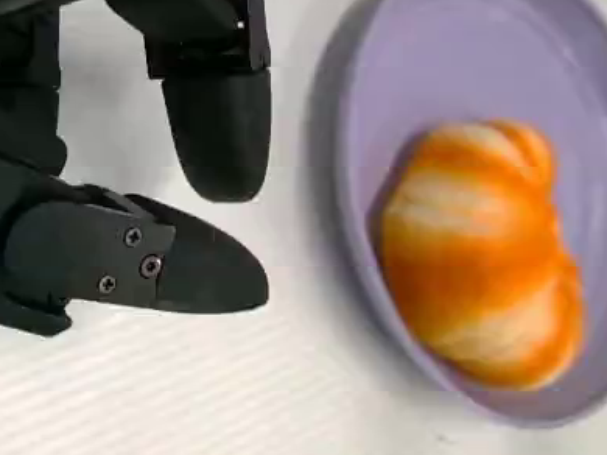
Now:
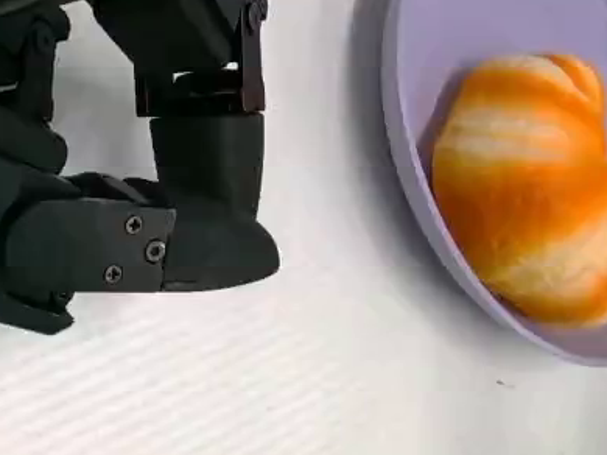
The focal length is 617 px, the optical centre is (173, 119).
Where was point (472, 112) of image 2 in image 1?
[421, 182]
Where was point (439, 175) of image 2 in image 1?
[386, 241]
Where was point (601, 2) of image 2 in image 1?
[563, 69]
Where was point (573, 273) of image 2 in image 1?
[509, 341]
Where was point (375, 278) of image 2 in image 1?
[322, 333]
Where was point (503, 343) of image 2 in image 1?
[444, 400]
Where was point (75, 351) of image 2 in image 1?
[21, 398]
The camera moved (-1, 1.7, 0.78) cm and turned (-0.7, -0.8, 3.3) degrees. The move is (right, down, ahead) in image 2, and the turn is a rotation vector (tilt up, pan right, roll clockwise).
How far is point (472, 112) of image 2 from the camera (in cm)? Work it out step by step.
In image 1: (421, 182)
Lens distortion: small
Corrected for the turn = (421, 182) rotated by (0.7, 0.8, -3.3) degrees = (434, 160)
Parallax in y = 160 - 112 = 48 px
Pixels from centre = 160 - 119 = 41 px
Depth = (focal length × move down - pixels from centre × move ahead) / parallax = (617 × 1.7 - 41 × 0.78) / 48 = (1048.9 - 31.98) / 48 = 1016.92 / 48 = 21.2 cm
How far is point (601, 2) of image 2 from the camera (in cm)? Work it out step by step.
In image 1: (563, 69)
Lens distortion: too large to triangulate
Depth ≈ 30.0 cm
